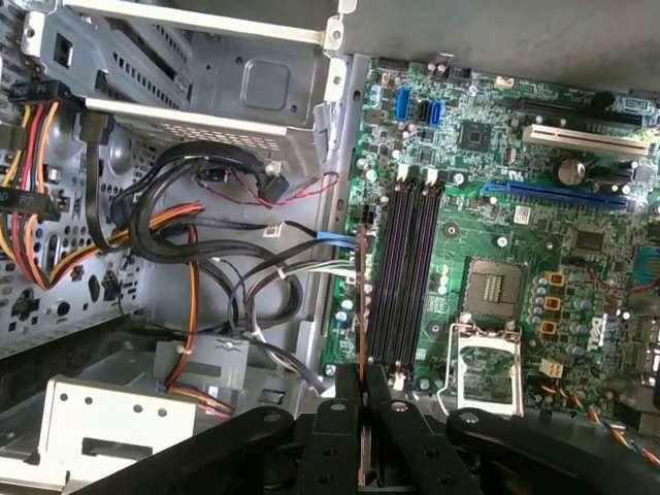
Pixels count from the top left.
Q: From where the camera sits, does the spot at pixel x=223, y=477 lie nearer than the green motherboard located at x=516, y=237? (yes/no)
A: yes
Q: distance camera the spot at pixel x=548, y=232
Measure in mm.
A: The spot at pixel x=548, y=232 sits about 308 millimeters away.
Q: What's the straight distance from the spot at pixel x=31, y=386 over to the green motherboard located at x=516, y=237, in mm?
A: They're about 313 millimeters apart.
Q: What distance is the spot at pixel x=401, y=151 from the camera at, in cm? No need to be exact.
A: Approximately 30 centimeters.
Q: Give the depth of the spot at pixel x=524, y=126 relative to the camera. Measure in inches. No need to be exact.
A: The depth is 12 inches.
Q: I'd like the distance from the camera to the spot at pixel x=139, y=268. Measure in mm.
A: Depth: 312 millimeters.
